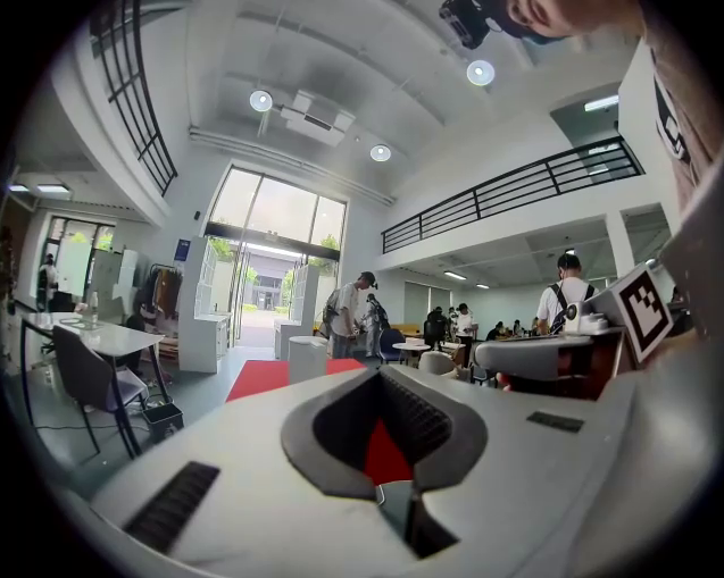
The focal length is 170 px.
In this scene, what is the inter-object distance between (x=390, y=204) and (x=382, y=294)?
259.3cm

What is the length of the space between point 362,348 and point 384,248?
2.71 m

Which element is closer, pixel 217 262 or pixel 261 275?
pixel 217 262

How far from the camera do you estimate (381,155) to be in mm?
3151

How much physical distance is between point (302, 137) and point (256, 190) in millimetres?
1691

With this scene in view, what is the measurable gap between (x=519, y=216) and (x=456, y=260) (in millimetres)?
1806

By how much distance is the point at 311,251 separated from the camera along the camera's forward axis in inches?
152.84

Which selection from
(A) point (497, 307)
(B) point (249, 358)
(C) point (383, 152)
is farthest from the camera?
(A) point (497, 307)

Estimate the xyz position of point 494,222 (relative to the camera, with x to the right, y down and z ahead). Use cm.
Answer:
(217.6, -110.2, 225.8)

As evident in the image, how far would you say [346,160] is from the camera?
12.796ft

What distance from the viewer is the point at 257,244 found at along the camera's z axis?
3.30 m

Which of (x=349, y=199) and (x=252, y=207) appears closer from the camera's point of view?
(x=252, y=207)

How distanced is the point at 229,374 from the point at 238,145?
413.0 centimetres

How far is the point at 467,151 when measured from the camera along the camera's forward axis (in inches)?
103.08

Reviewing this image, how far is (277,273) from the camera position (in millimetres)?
3647

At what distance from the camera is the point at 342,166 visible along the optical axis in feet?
12.67

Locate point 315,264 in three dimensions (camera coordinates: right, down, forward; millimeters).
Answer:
(-1112, -594, 4006)

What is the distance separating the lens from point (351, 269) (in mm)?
4186

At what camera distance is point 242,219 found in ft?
10.19

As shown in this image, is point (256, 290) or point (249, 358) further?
point (256, 290)

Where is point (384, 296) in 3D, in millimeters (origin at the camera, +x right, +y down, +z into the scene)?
(625, 220, 4673)

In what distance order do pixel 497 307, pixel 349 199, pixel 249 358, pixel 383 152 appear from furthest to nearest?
1. pixel 497 307
2. pixel 349 199
3. pixel 383 152
4. pixel 249 358

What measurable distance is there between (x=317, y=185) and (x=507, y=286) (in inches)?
270.09
